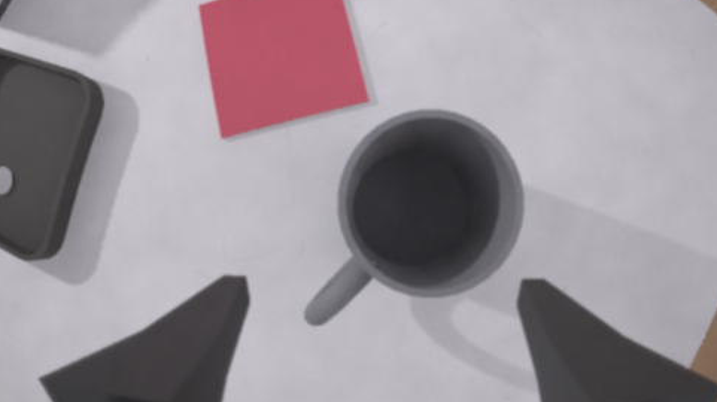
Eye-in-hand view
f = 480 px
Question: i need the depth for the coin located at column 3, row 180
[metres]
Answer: 0.259

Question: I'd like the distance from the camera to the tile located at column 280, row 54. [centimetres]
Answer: 26.1

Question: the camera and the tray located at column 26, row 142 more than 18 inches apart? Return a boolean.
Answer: False

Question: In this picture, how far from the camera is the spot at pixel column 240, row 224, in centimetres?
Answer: 26.1

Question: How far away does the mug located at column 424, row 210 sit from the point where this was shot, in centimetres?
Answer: 25.6

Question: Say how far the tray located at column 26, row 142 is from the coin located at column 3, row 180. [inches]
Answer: 1.2

